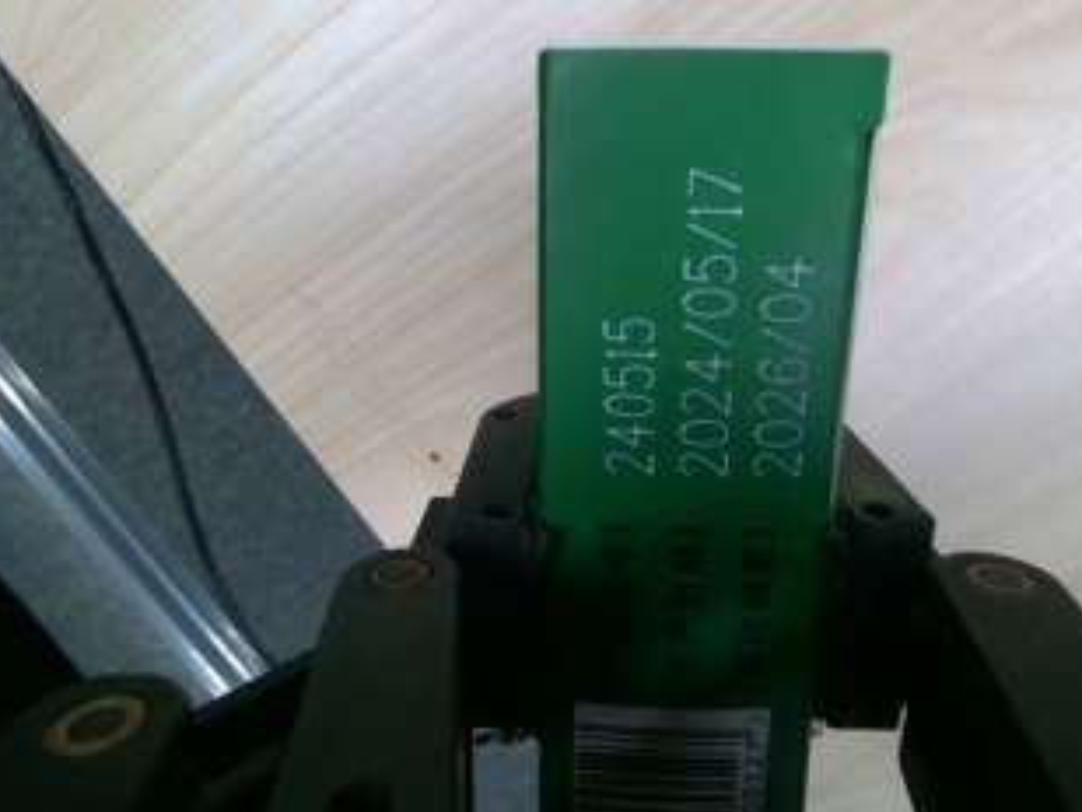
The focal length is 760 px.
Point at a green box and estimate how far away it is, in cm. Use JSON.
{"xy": [705, 141], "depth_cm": 6.8}
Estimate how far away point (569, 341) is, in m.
0.073
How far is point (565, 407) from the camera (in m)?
0.075
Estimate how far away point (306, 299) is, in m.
0.235
